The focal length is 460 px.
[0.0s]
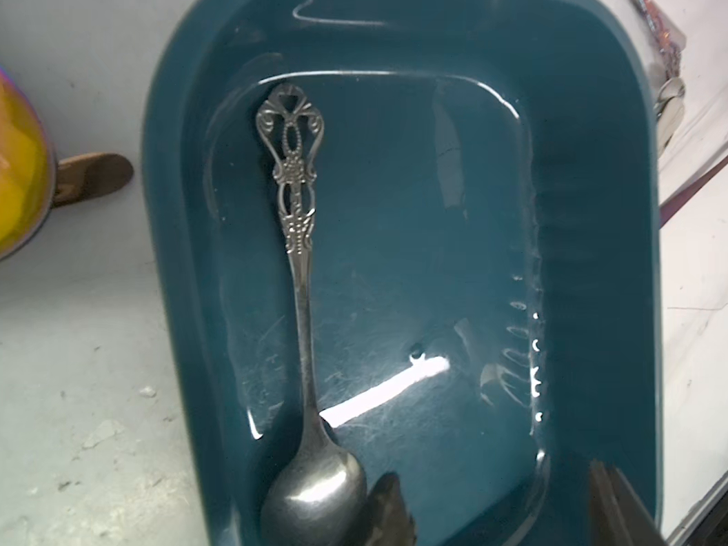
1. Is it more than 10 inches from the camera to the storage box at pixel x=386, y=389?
no
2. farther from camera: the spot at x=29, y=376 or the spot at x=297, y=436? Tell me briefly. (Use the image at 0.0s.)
Looks like the spot at x=297, y=436.
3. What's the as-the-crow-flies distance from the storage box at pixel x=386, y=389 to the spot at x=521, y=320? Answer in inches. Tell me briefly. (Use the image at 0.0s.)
Estimated: 2.8 inches.
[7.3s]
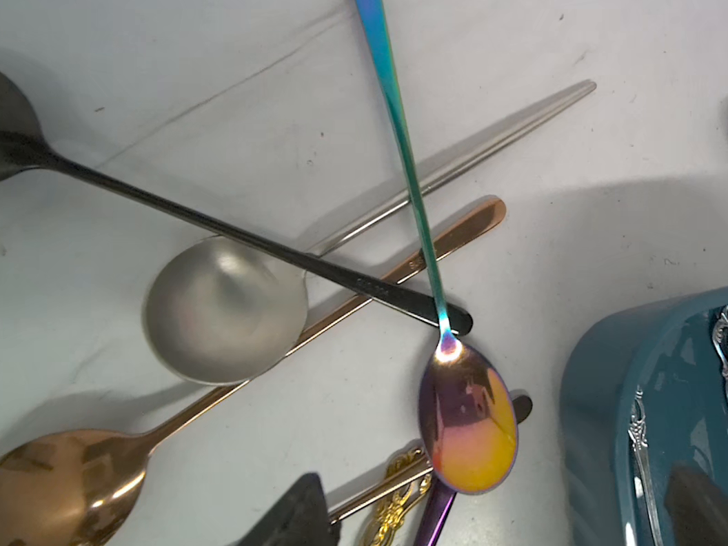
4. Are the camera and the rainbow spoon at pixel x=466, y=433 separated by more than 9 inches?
no
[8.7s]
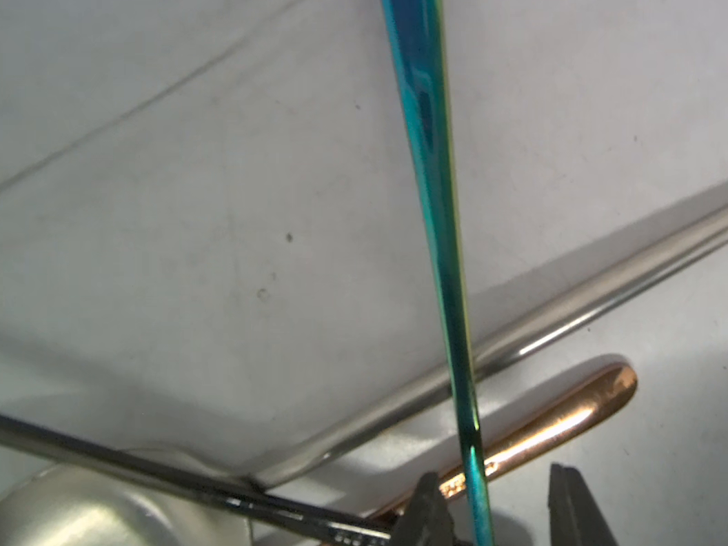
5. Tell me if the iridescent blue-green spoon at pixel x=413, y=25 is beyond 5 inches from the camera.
no
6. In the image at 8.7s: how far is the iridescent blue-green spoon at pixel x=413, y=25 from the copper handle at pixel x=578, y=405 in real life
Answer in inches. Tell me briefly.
About 3.3 inches, straight-line.
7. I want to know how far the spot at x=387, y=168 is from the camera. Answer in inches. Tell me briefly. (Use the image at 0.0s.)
Maybe 6.9 inches.
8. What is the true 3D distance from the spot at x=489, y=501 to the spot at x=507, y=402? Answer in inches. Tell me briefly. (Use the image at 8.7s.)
About 0.8 inches apart.
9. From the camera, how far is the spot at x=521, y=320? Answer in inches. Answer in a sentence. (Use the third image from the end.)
Its depth is about 8.4 inches.
